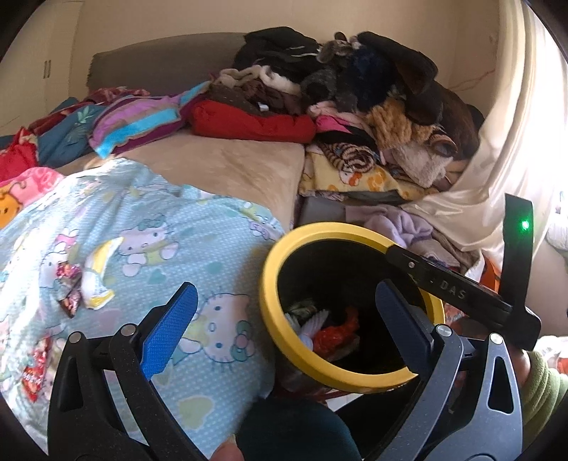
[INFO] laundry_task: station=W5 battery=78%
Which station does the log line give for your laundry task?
Station W5

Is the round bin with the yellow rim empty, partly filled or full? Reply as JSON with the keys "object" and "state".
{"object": "round bin with yellow rim", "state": "partly filled"}

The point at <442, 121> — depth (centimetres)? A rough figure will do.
69 cm

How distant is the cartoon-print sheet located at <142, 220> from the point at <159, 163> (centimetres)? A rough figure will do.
29 cm

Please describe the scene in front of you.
I'm in a bedroom, looking at a bed with a pale blue cartoon-print covering and various fabrics lying on it. Beside the bed is a round black container with a yellow rim, and behind it is a tall, messy pile of clothes. A light curtain hangs on the right, and a hand is holding a black handle near the container.

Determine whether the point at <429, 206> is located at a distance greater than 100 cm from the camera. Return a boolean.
false

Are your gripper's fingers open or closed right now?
My gripper is open, with its two fingers spread apart.

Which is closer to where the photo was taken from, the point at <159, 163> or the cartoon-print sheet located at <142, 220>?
the cartoon-print sheet located at <142, 220>

